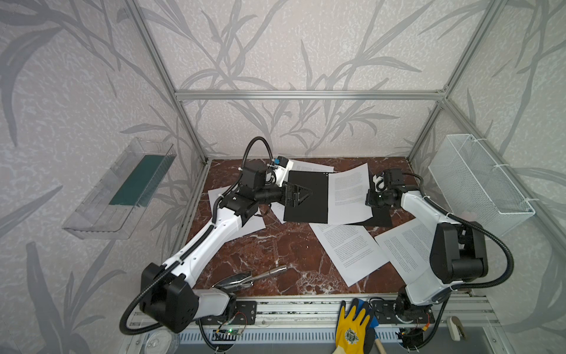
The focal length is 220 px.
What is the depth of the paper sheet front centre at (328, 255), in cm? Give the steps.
Opposite edges: (309, 223), (348, 287)
Actual size ~ 29.4 cm
Apparent size = sqrt((348 - 309)**2 + (287 - 223)**2) = 75 px
Depth = focal length * actual size / apparent size = 220 * 29.4 / 75 = 86.2 cm
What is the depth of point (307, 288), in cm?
80.8
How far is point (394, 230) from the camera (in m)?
0.964
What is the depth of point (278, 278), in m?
0.831
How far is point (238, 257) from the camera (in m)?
0.883
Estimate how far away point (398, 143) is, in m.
1.214
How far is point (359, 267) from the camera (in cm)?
86.5
